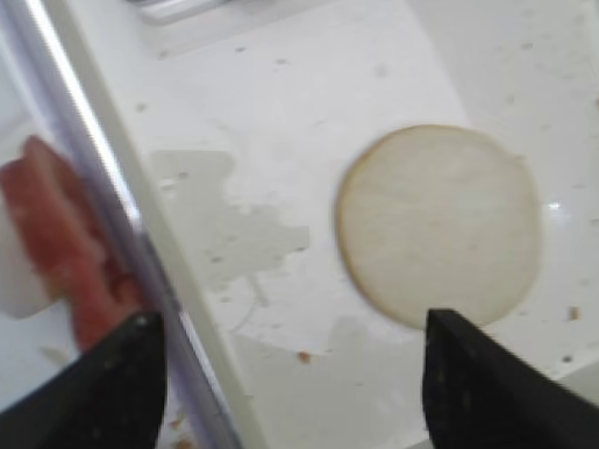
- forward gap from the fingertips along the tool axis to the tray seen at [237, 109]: 15 cm
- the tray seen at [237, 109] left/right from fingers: 2 cm to the left
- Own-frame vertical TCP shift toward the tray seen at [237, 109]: up
